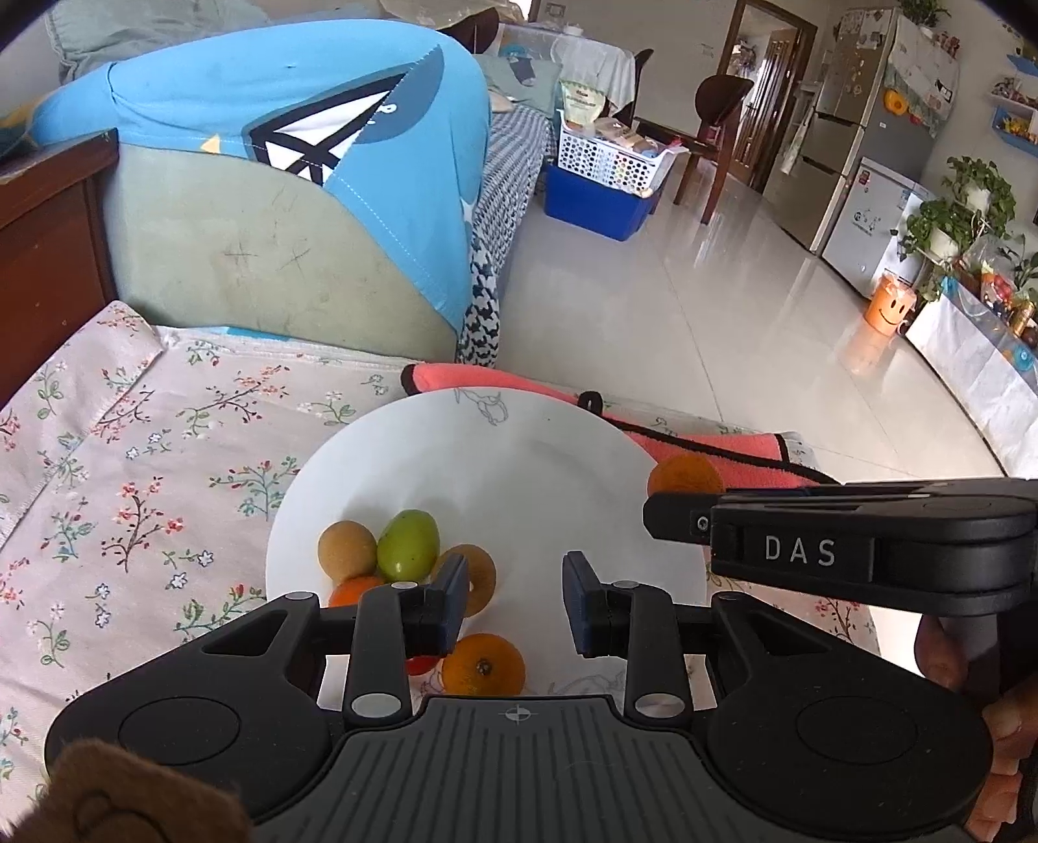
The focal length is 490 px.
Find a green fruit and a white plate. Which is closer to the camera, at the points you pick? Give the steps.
Green fruit: pixel (409, 543), depth ≈ 20.0 cm
White plate: pixel (527, 478), depth ≈ 26.1 cm
Comparison: 20.0 < 26.1
Closer: green fruit
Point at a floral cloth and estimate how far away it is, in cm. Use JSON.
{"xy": [153, 452], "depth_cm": 23.9}
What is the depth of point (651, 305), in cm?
127.6
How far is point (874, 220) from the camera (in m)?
1.88
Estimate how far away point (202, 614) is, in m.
0.18
